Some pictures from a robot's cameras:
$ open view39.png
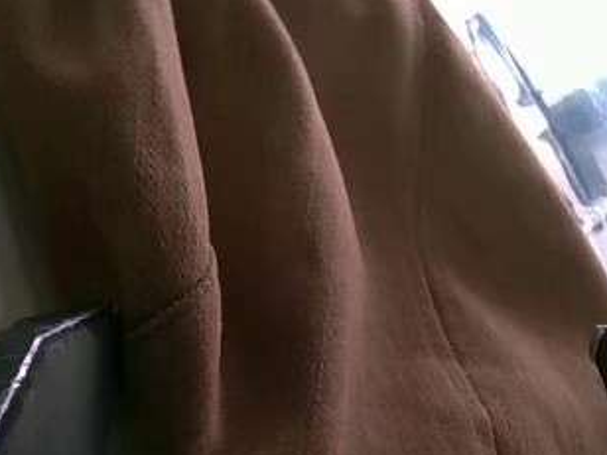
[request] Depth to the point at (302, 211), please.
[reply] Roughly 11.2 cm
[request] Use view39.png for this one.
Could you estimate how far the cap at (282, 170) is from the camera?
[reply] Roughly 11.5 cm
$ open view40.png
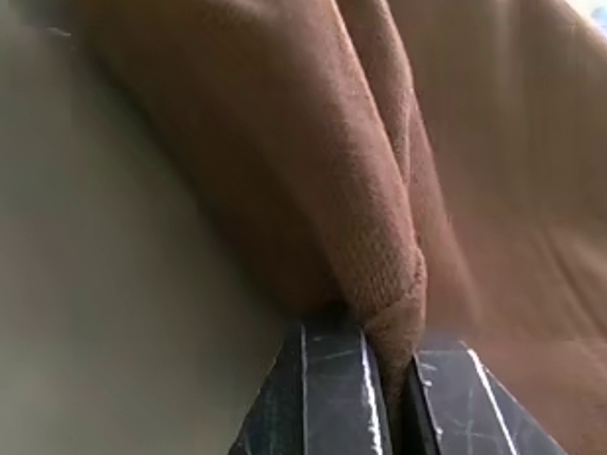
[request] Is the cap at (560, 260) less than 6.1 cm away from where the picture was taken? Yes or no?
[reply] No
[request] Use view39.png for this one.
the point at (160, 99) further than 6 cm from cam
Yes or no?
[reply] Yes
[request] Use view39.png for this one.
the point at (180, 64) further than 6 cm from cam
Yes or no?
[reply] Yes
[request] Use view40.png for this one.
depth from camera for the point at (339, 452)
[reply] Roughly 6.7 cm
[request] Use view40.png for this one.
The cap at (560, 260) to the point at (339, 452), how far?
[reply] Roughly 9.5 cm
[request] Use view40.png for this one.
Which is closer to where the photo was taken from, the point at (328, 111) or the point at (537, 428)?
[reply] The point at (537, 428)
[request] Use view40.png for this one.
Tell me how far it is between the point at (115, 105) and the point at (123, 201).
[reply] Roughly 1.8 cm
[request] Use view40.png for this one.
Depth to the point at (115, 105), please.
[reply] Roughly 12.5 cm
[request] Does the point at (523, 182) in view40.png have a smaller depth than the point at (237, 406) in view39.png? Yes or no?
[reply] No
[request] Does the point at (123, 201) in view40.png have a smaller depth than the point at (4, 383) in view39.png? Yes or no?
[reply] No
